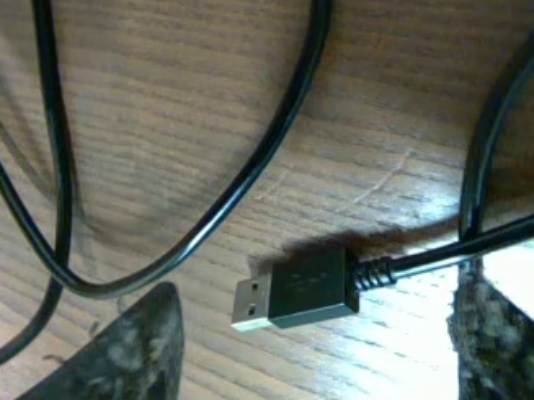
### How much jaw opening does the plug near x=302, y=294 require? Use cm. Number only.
1.5

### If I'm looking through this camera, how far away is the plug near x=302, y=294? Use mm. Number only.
125

